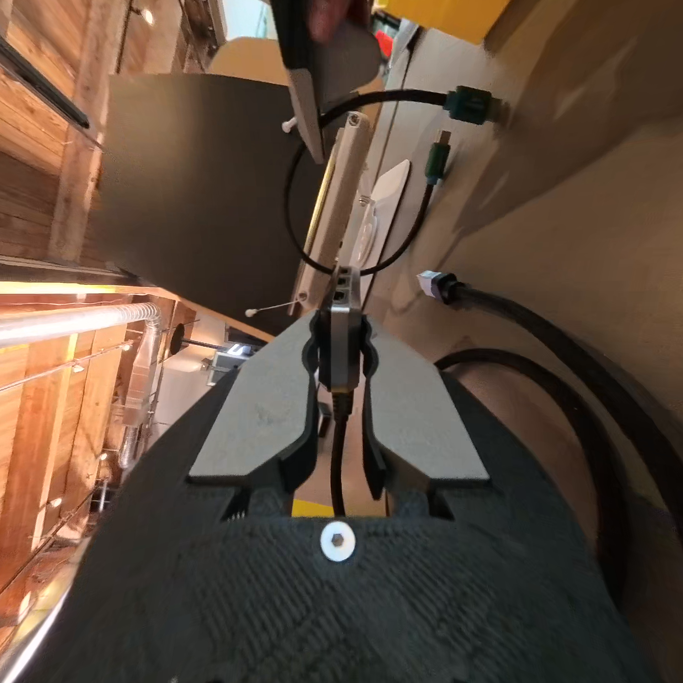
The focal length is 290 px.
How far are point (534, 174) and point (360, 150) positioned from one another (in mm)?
202

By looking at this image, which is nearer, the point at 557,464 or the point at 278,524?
the point at 278,524

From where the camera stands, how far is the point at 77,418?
184.99 inches

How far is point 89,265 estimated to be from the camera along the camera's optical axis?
407.8cm

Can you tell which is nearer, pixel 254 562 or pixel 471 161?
pixel 254 562

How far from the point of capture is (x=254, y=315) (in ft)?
1.255

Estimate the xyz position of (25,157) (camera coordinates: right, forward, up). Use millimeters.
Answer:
(-3050, 2765, 1777)

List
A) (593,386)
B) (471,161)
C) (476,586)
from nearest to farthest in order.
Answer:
(476,586), (593,386), (471,161)

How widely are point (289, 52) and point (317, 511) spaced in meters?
0.382

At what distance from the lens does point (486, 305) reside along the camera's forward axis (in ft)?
0.545

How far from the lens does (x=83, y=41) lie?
10.083ft

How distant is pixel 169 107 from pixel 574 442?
0.573m

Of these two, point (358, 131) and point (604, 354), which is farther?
point (358, 131)

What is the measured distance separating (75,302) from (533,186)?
15.151ft

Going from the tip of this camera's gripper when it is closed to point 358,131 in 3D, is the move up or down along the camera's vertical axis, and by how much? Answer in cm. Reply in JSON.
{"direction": "up", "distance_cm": 20.3}

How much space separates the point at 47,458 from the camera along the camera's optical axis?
11.853 ft

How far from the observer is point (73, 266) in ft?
11.161

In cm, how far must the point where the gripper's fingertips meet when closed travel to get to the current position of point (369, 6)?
21.1

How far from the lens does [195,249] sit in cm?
40.4

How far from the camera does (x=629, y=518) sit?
3.60 inches

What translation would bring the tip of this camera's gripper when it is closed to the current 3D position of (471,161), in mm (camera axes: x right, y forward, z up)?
(107, 81, 132)

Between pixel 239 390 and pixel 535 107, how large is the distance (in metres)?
0.238

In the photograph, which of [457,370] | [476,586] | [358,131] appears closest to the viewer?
[476,586]

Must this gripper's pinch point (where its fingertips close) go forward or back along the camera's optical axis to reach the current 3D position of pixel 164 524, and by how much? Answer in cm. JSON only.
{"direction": "back", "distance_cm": 9.7}

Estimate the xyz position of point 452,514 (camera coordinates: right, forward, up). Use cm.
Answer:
(2.2, 5.7, -3.5)

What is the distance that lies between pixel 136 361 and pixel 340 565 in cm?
610.2

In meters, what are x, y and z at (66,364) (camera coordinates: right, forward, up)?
(-3.094, 3.222, -0.258)
